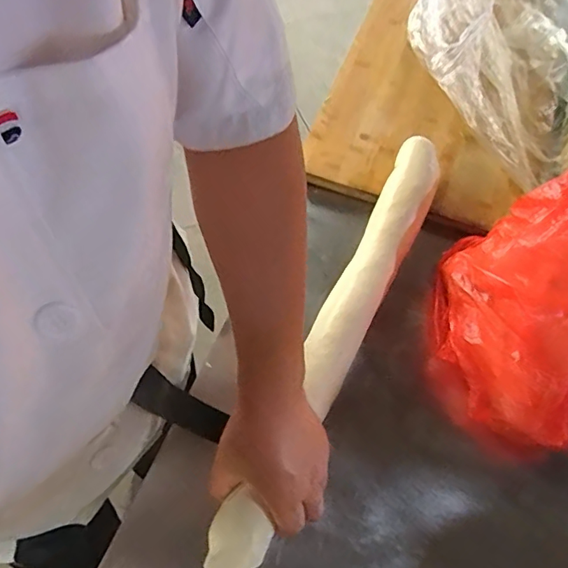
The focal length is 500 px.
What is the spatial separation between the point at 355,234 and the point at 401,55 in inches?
12.86

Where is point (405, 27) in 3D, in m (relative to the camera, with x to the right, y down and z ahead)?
(0.191, -0.397, 0.790)

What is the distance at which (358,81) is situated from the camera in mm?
749

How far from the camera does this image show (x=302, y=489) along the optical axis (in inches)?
16.33

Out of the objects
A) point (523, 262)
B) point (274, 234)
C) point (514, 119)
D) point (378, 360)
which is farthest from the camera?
point (514, 119)

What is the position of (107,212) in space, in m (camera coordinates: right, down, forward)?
(-0.083, -0.033, 0.247)

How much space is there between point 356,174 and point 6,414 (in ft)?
1.692

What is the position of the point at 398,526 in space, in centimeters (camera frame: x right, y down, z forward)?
(11.5, 24.5, 47.6)

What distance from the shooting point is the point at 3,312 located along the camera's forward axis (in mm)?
241

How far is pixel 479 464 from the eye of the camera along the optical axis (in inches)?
20.57

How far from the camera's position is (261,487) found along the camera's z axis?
0.404 m

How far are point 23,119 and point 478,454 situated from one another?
51.8 cm

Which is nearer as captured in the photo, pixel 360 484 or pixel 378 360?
pixel 360 484

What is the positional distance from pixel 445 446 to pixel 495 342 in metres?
0.132

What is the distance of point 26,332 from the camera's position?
0.251 m

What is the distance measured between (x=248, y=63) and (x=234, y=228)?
0.120 metres

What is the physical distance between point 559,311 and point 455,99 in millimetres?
375

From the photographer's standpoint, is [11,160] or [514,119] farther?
[514,119]

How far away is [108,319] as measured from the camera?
0.277 metres

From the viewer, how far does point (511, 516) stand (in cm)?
49.9

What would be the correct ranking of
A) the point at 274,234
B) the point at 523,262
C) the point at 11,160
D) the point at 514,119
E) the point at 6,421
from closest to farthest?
1. the point at 11,160
2. the point at 6,421
3. the point at 274,234
4. the point at 523,262
5. the point at 514,119

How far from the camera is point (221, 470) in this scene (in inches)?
16.88

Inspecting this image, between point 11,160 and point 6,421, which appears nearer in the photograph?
point 11,160
